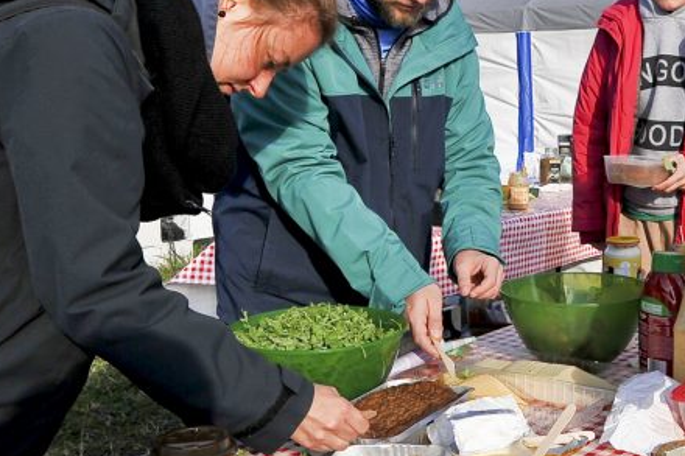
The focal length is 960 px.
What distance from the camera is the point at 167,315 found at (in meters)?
1.25

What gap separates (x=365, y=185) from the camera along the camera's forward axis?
2.37 metres

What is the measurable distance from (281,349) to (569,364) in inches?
24.7

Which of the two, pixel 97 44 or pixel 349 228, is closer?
pixel 97 44

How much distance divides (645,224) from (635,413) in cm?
213

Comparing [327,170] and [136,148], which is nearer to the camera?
[136,148]

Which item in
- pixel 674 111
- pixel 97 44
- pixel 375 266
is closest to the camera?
pixel 97 44

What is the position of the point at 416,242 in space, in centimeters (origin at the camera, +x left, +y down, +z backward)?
(-19, 4, -247)

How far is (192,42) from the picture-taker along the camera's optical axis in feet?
4.48

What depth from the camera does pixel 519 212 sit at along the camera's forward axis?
516 centimetres

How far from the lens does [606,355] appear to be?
1.98m

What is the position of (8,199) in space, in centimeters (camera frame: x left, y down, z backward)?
(42, -4, -131)

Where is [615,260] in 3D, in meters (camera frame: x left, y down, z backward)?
(-0.63, 0.08, -2.18)

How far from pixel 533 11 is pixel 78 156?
10157 mm

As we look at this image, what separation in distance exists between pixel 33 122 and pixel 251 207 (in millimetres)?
1197

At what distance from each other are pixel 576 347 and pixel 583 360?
0.14 ft

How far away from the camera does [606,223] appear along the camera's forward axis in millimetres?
3714

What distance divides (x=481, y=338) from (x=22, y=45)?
1.39 m

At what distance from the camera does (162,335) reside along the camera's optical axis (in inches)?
49.1

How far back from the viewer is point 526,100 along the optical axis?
9266 mm

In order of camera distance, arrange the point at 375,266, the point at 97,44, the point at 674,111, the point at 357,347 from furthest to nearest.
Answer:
1. the point at 674,111
2. the point at 375,266
3. the point at 357,347
4. the point at 97,44

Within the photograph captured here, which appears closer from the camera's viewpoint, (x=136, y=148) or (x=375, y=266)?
(x=136, y=148)

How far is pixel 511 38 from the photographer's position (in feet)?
36.6
